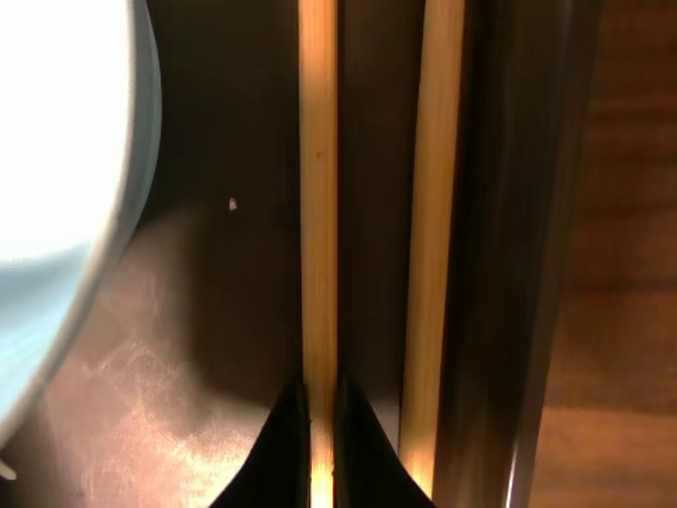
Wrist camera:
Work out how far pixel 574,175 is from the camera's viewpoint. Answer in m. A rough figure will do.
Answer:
0.10 m
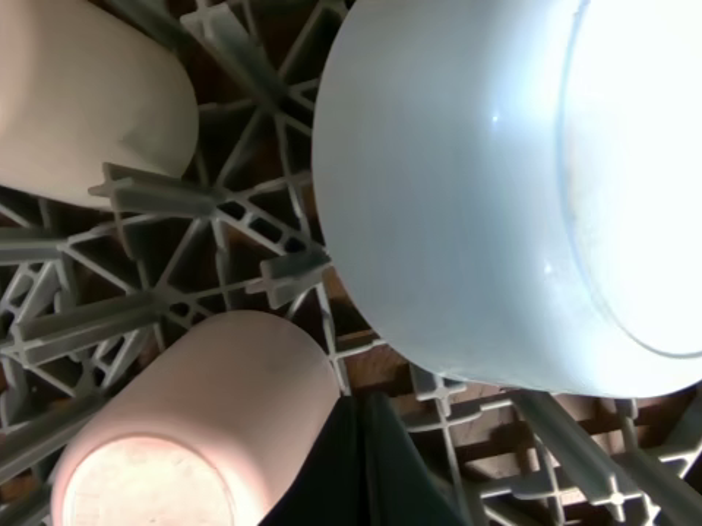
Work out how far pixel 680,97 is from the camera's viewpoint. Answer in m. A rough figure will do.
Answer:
0.08 m
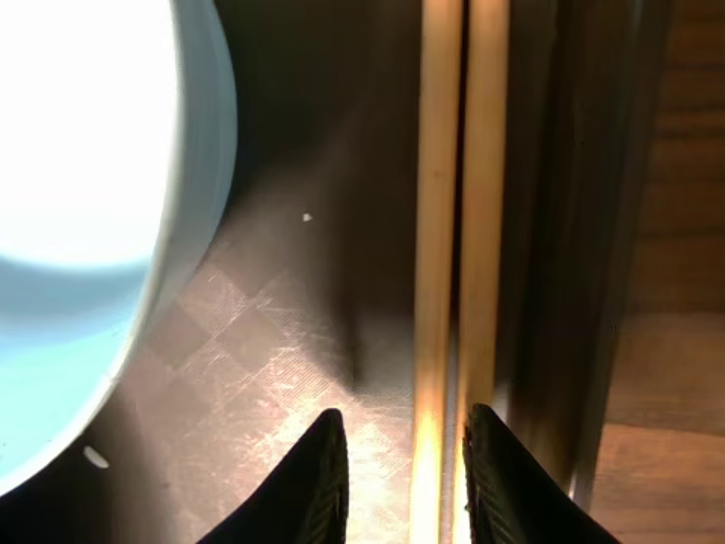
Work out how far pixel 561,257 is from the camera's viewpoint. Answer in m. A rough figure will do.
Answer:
0.10 m
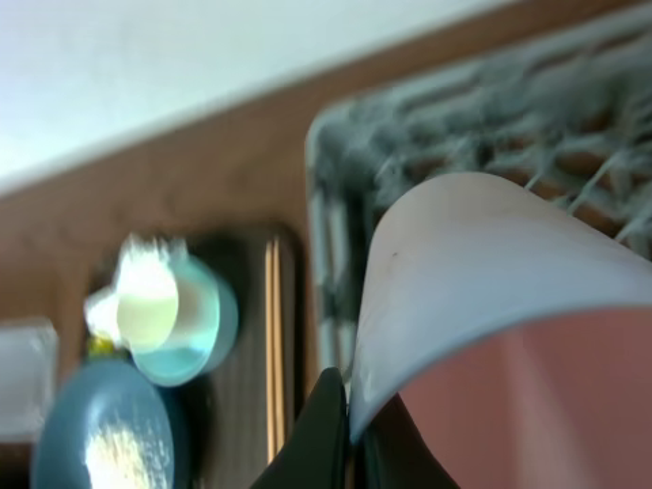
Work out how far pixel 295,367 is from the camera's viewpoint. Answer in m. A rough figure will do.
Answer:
0.42 m
